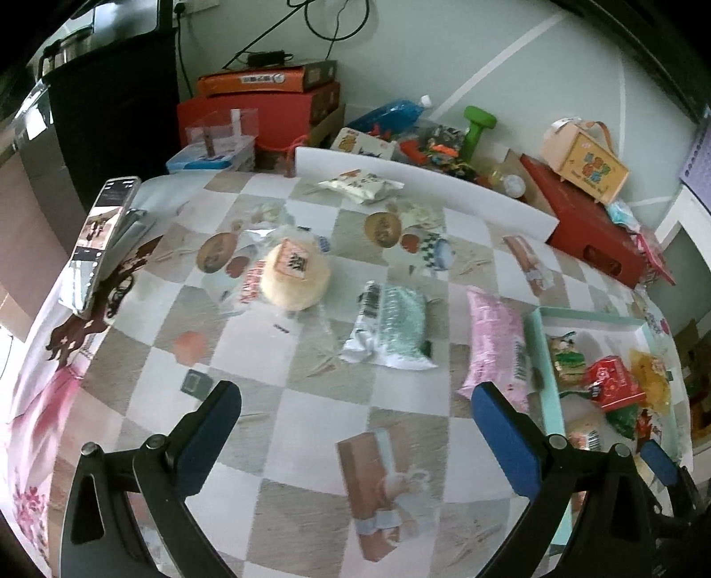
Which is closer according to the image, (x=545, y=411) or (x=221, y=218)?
(x=545, y=411)

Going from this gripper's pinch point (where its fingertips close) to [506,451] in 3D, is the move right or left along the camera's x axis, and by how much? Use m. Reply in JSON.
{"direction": "right", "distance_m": 0.051}

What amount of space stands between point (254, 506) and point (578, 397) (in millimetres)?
303

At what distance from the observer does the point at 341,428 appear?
0.569 ft

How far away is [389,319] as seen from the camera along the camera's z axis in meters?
0.198

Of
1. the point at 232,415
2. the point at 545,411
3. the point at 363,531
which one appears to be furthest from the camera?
the point at 545,411

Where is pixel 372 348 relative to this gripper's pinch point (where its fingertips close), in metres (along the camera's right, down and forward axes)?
(0.013, -0.005, 0.062)

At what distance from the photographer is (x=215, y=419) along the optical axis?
8.0cm

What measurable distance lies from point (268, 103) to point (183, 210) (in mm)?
274

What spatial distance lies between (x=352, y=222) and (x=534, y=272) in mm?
231

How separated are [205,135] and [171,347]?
0.346 m

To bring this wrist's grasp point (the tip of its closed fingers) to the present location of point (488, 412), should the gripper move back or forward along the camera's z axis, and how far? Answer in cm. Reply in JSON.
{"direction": "back", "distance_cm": 4.2}

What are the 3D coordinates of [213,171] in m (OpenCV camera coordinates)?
(-0.222, -0.212, 0.352)

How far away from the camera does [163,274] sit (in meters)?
0.220

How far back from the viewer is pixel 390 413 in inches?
7.23

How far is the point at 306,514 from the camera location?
136 millimetres

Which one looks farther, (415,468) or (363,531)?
(415,468)

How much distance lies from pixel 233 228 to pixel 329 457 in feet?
0.773

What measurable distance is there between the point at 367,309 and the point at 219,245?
16.6cm

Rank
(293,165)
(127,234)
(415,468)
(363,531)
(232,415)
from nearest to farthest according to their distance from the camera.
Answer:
(232,415) < (363,531) < (415,468) < (127,234) < (293,165)

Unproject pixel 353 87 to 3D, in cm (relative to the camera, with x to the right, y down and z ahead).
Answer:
(-0.1, -49.5, 47.4)

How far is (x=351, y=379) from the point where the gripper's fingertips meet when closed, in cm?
6.7

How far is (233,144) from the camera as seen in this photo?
0.384 meters

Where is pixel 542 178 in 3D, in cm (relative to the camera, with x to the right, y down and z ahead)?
(38.5, -26.0, 41.6)

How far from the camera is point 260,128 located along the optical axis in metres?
0.400

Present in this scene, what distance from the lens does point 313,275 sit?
0.663 feet
